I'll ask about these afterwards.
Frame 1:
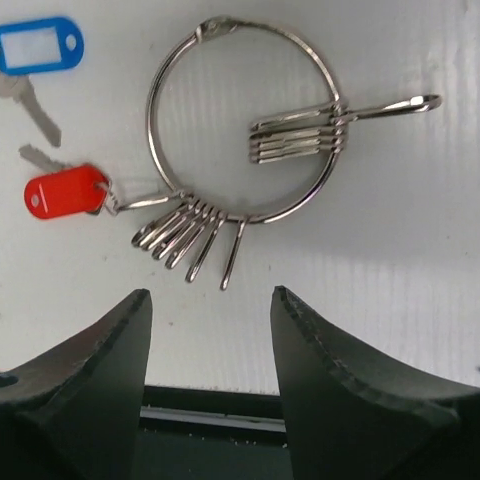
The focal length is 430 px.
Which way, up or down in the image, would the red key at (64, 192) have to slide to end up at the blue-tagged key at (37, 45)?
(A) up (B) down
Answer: A
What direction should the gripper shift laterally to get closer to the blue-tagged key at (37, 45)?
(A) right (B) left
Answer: B
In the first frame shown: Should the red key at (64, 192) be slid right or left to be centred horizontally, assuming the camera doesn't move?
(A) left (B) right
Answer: B
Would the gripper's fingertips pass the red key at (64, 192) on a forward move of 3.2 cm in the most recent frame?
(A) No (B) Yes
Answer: A
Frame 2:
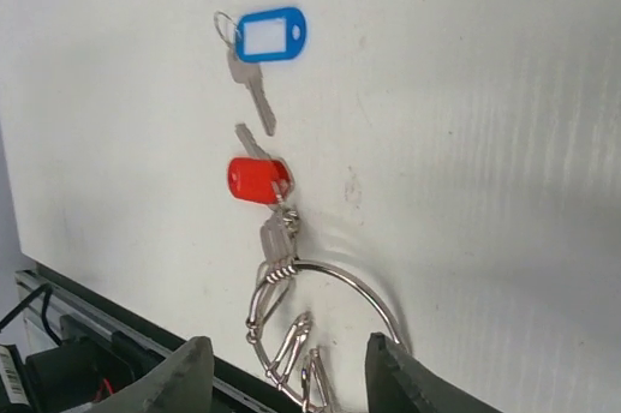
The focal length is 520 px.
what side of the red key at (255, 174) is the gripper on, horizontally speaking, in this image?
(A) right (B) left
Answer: A
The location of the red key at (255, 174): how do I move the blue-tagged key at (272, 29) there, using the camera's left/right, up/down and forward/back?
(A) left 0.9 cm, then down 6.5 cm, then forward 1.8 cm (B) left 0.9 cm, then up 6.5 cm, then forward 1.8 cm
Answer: A
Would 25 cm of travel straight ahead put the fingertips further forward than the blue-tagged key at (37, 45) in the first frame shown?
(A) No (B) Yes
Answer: B
